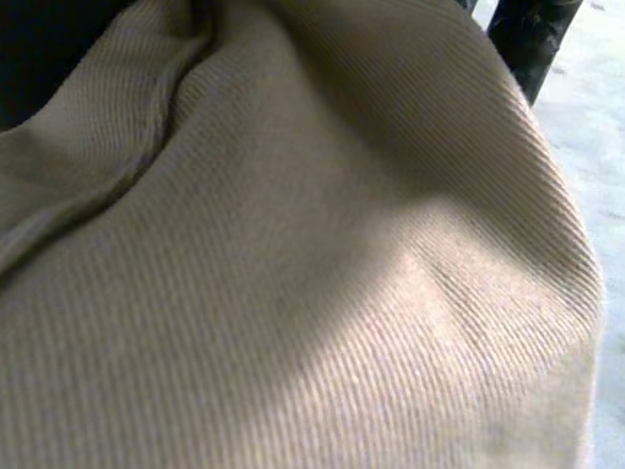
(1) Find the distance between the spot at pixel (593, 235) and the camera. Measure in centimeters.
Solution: 52 cm
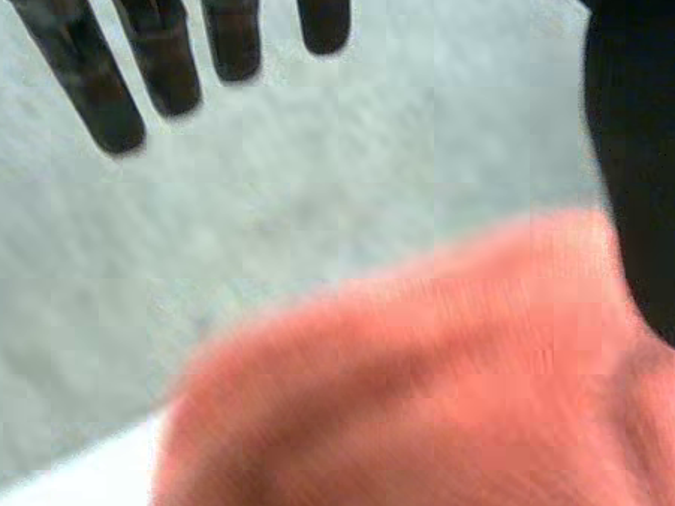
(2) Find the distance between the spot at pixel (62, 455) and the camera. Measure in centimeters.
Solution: 58 cm
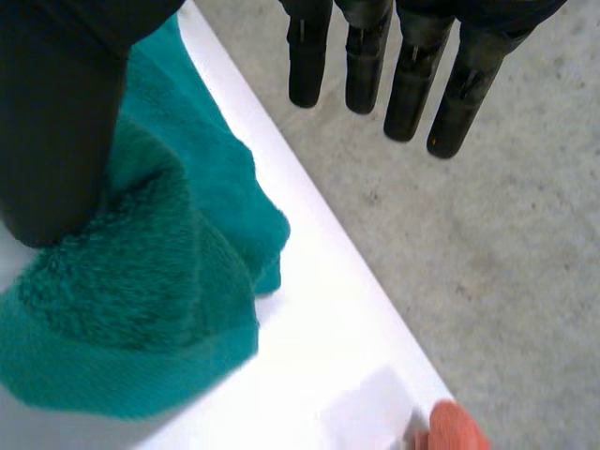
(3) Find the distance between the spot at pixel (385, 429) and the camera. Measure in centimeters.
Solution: 34 cm
